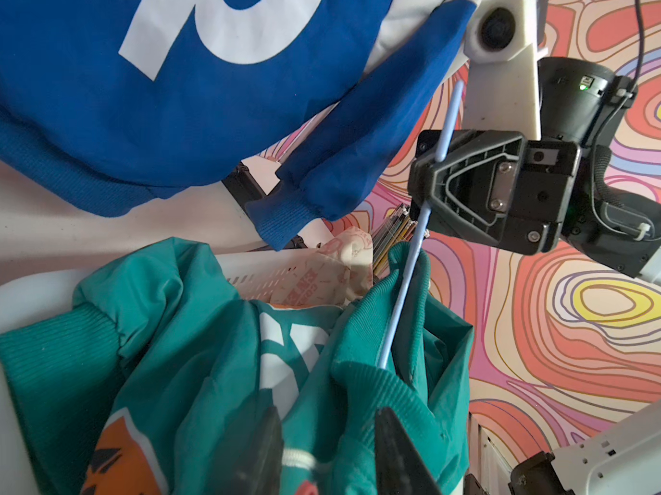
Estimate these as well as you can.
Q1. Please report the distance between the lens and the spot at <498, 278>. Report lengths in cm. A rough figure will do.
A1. roughly 70 cm

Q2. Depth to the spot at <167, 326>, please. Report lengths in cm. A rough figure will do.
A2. roughly 16 cm

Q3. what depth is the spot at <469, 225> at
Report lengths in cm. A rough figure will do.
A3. roughly 19 cm

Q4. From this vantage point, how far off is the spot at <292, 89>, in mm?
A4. roughly 215 mm

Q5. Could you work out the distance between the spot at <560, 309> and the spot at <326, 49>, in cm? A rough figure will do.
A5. roughly 69 cm

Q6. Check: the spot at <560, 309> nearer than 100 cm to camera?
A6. yes

